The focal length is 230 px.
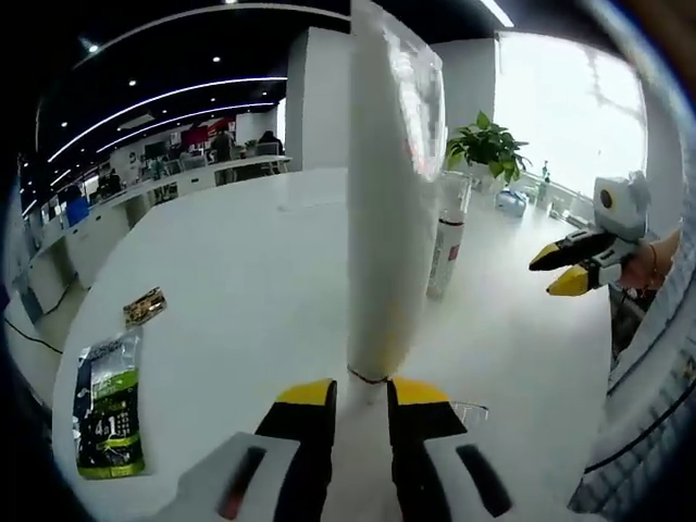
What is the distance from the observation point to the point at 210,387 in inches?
4.83

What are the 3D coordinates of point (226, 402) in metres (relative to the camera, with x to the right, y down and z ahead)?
(-0.088, 0.086, 0.116)

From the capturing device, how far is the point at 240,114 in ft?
12.349

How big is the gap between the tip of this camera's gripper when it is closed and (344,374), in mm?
31

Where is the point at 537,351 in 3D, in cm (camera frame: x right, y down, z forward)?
(16.7, 7.3, 15.6)

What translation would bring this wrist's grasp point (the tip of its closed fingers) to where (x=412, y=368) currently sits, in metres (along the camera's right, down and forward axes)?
(0.042, 0.018, 0.029)

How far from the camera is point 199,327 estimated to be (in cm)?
16.8

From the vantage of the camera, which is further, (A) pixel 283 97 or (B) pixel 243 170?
(A) pixel 283 97

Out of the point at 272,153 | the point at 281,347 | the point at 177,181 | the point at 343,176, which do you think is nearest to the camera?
the point at 281,347

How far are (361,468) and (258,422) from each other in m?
0.067

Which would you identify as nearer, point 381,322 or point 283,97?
point 381,322

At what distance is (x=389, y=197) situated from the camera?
0.065 m

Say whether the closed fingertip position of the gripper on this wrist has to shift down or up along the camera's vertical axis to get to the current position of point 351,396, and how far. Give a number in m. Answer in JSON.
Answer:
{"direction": "down", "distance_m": 0.029}

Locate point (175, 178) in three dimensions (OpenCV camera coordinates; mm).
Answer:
(-1888, -981, 1645)

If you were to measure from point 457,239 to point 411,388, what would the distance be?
0.143 meters

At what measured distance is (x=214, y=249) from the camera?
0.969 feet

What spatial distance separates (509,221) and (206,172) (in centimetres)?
242.6

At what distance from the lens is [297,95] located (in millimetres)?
2074

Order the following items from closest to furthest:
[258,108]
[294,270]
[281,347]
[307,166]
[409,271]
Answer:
[409,271]
[281,347]
[294,270]
[307,166]
[258,108]

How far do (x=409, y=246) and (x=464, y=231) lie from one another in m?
0.379

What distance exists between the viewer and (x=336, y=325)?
0.187 m

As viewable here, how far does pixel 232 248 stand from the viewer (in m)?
0.299

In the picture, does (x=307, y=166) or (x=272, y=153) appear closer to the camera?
(x=307, y=166)

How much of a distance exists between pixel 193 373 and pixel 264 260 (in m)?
0.171

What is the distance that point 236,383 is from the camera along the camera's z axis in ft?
0.429

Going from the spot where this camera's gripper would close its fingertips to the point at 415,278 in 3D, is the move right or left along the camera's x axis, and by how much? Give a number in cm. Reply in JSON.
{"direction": "right", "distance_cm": 2.4}

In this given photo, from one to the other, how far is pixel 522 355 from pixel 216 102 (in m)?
6.008
